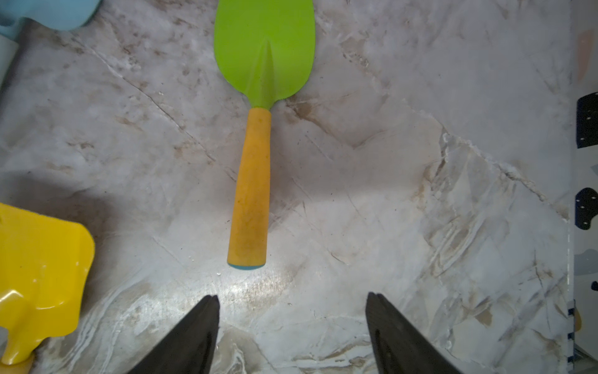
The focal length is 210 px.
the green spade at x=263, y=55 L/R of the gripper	Left
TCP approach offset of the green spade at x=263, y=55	11.0 cm
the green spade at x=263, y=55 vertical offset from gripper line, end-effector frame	9.9 cm up
